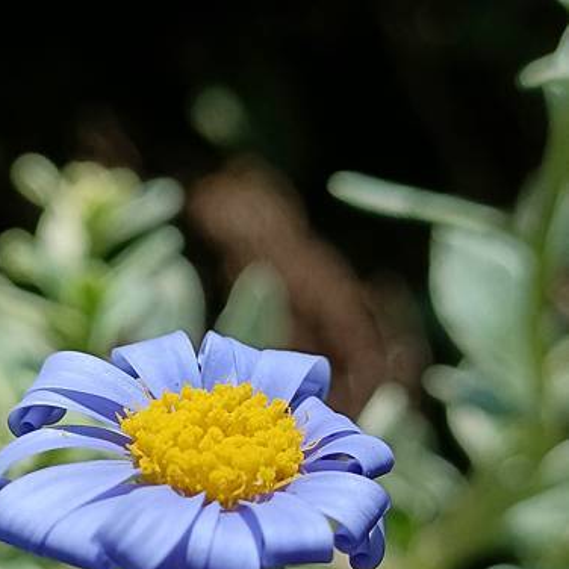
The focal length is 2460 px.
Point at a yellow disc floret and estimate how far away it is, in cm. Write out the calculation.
Position in the image: (217, 442)
Opposite edges: (123, 430), (300, 448)
Apparent size = √((300 − 123)² + (448 − 430)²) = 178 px
Physical size ≈ 1.0 cm
Distance = focal length × physical size ÷ apparent size = 2460 × 1.0 ÷ 178 = 13.8 cm
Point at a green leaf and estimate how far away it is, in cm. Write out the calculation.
Position in the image: (488, 306)
Opposite edges: (462, 230), (522, 406)
Apparent size = √((522 − 462)² + (406 − 230)²) = 186 px
Physical size ≈ 1.7 cm
Distance = focal length × physical size ÷ apparent size = 2460 × 1.7 ÷ 186 = 22.5 cm
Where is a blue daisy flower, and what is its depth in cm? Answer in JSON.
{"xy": [191, 468], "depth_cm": 14.3}
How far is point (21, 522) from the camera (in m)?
0.137
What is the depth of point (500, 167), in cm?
30.7
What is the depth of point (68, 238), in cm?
21.6
